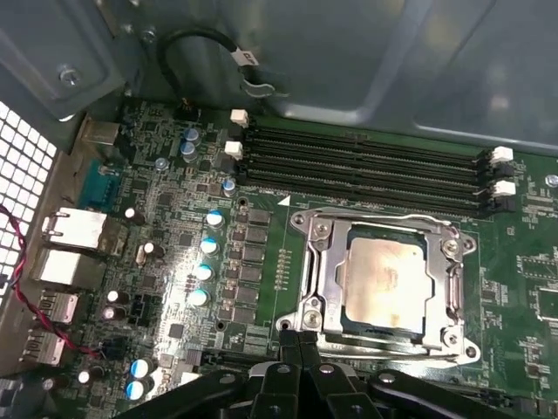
**How far is the surface at x=83, y=388 from where the picture was taken, in centimetres? Leave out the unit.**
16.2

**Say whether the surface at x=248, y=406 is located less than 7 centimeters from the camera that shot this.**
No.

**How far away from the viewer does the surface at x=494, y=356 sit, in centimetres? Leave out the unit.**
17.2

**Please report the distance between the lens and the surface at x=532, y=350. (in centimetres) Leave out the unit.**
17.4

**depth of the surface at x=418, y=46
(in centimetres) Leave out the unit.**
14.8

